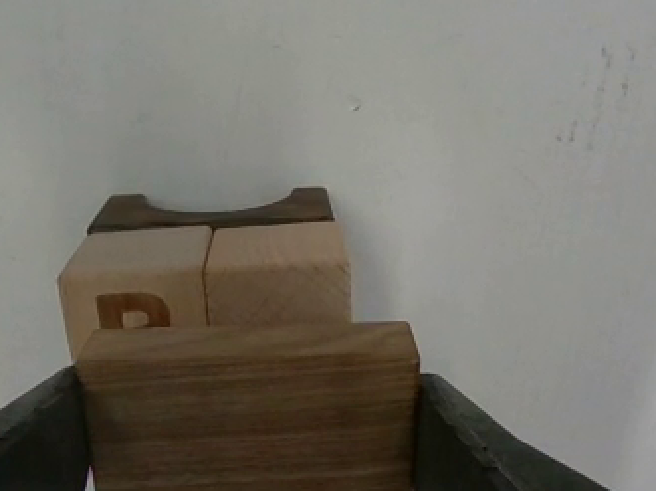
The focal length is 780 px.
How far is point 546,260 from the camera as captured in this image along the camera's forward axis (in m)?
0.226

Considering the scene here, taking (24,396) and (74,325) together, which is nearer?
(24,396)

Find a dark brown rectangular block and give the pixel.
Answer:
(248,410)

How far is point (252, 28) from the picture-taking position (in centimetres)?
20.0

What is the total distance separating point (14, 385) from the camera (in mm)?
228

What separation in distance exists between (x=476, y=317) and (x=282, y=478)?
0.108 meters

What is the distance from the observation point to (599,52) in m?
0.208

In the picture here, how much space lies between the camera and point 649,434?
248mm

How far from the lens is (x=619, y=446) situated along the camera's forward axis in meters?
0.248

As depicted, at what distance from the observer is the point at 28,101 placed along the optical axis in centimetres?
20.2

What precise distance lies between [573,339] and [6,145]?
0.171 metres

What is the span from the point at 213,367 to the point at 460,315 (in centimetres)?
11.3

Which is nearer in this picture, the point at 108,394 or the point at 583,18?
the point at 108,394

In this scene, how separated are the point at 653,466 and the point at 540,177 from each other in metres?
0.107

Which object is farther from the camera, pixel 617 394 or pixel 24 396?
pixel 617 394

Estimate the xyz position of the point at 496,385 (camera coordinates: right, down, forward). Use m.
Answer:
(0.051, 0.043, 0.238)

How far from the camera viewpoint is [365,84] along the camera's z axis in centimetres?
20.7

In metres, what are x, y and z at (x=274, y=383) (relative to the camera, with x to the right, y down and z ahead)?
(-0.009, 0.024, 0.134)
